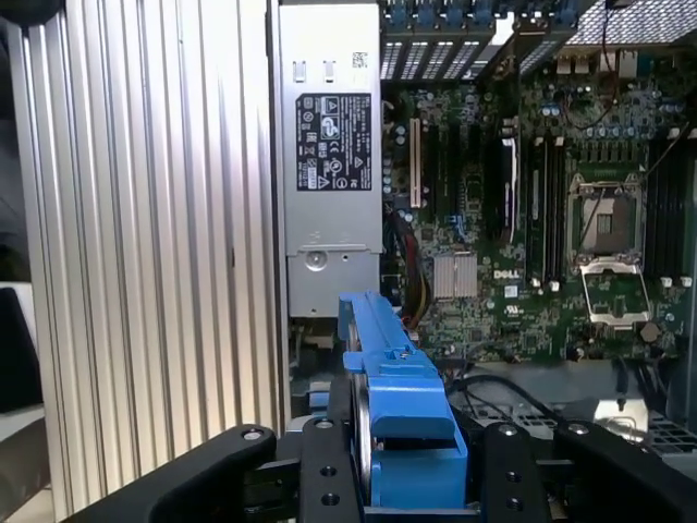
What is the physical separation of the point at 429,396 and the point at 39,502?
702 mm

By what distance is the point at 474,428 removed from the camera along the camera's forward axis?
0.107 meters

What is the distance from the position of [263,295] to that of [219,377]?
0.105 m

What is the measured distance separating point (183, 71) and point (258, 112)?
8.9 cm

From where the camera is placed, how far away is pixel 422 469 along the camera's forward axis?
0.094 meters

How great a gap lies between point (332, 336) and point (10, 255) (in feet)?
2.266

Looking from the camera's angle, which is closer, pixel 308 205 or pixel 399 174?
pixel 308 205

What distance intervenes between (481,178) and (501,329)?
157 millimetres

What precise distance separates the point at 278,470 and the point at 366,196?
215 mm

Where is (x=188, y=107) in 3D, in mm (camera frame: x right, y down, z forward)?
(-170, -165, 446)

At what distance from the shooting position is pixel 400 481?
9.3 centimetres

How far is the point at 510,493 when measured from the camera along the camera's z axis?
0.077 meters

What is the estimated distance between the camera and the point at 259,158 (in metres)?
0.454

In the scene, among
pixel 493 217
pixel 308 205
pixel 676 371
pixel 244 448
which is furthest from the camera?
pixel 676 371

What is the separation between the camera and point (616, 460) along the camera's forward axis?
0.089m

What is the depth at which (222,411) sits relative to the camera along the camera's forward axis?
479 mm

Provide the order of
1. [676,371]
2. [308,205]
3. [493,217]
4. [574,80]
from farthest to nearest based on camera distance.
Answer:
1. [676,371]
2. [574,80]
3. [493,217]
4. [308,205]

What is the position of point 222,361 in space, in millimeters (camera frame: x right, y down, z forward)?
(-142, 108, 472)

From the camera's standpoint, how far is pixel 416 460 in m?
0.094

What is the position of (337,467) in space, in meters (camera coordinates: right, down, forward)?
(-0.003, 0.041, 0.085)

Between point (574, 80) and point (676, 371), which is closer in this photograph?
point (574, 80)

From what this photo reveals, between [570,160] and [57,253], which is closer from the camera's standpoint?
[570,160]

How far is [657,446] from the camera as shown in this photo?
0.389 meters
